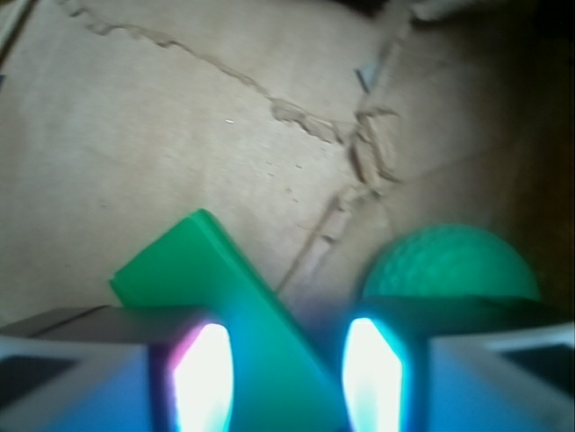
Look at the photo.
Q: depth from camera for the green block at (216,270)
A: 7.0 centimeters
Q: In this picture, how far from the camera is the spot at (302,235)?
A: 8.8 centimeters
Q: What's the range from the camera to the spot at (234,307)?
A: 7.1 centimeters
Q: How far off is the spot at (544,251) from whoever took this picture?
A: 8.4 centimeters
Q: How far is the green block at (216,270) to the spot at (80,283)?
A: 4.1 centimeters
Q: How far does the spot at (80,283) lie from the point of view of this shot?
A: 7.9 centimeters
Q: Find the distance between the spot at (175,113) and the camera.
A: 8.4 centimeters
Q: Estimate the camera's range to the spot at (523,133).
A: 8.9 centimeters
